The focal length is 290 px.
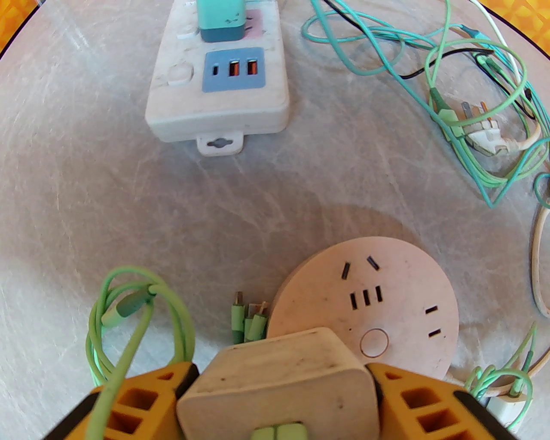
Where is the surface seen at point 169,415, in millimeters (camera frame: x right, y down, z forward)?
(-26, 47, 57)

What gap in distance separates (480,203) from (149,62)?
0.861 ft

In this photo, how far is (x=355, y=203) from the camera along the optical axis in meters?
0.16

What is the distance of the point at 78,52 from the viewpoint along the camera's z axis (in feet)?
0.59

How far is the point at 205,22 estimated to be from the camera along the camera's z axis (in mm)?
121

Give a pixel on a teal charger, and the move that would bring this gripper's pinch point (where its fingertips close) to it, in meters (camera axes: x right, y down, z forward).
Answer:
[221, 21], offset (-0.022, -0.159, 0.030)

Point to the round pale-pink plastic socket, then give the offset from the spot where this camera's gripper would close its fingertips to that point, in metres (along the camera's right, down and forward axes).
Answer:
(395,300), offset (0.062, -0.013, 0.030)

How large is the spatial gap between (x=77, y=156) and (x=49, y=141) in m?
0.04

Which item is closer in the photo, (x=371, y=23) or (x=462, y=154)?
(x=462, y=154)

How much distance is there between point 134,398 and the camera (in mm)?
64

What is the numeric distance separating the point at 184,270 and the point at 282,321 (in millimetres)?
63

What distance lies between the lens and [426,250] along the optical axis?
6.07 inches

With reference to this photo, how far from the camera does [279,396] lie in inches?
2.53

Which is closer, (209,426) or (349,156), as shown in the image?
(209,426)

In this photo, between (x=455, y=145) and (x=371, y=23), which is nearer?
(x=455, y=145)

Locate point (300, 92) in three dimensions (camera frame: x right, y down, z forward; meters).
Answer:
(0.018, -0.089, 0.169)

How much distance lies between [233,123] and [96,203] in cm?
10.0

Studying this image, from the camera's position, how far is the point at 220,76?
0.14 meters

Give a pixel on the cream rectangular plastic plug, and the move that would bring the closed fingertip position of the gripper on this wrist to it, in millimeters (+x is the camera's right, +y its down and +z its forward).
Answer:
(275, 400), offset (6, -2, -28)

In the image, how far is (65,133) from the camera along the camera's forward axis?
16.5 cm

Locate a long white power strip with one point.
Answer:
(172, 107)
